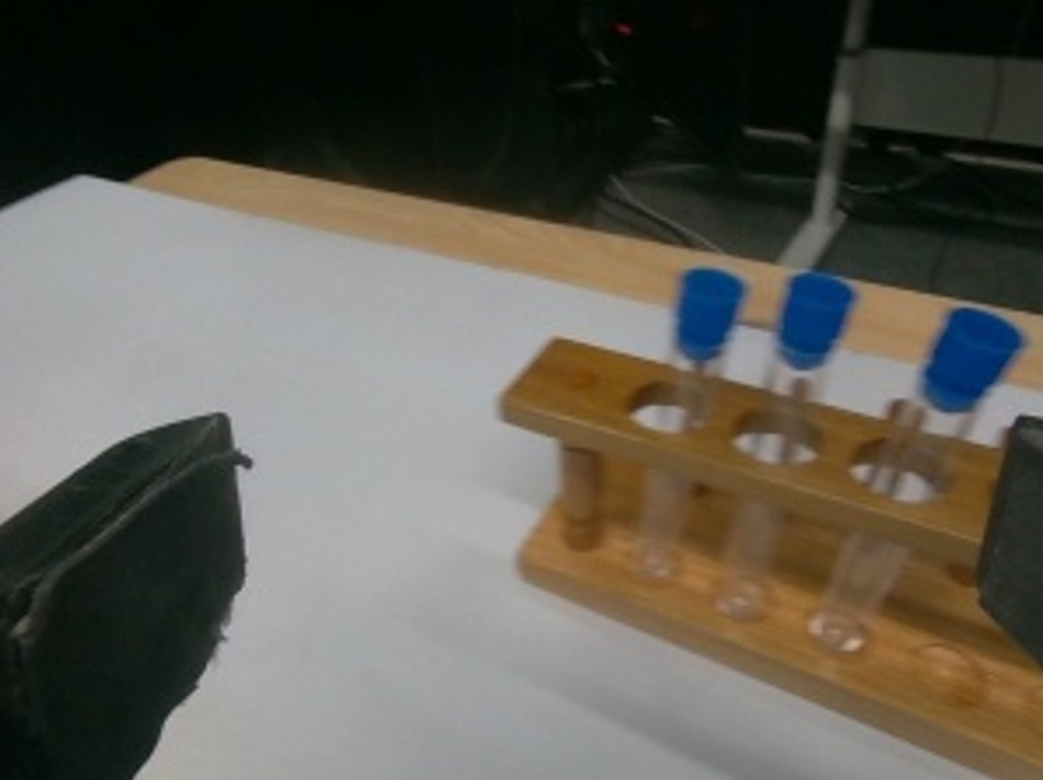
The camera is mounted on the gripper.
(1) Of the blue cap at 978,344 and the wooden rack at 943,680, which has the smaller depth?
1. the blue cap
2. the wooden rack
Solution: 1. the blue cap
(2) Guess the length of the blue cap at 978,344.
Solution: 0.022 metres
(3) Find the true width of the blue cap at 978,344.
Solution: 0.013 metres
(4) Please determine how far apart the blue cap at 978,344 and the blue-capped test tube at 708,299 are.
1. 0.122 metres
2. 0.261 metres
3. 0.027 metres
4. 0.057 metres
Solution: 4. 0.057 metres
(5) What's the camera's distance to the blue-capped test tube at 708,299?
1. 0.269 metres
2. 0.179 metres
Solution: 2. 0.179 metres
